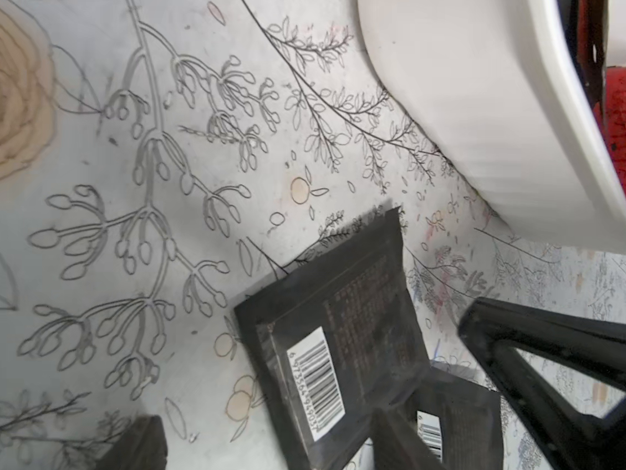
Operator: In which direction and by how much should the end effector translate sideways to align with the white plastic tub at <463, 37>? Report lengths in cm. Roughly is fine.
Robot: Should be 6 cm to the right.
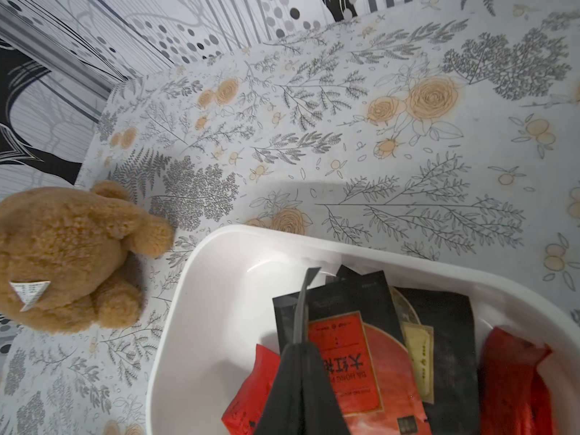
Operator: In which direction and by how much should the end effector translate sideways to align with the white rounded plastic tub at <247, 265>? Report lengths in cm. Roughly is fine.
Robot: Should be 5 cm to the left.
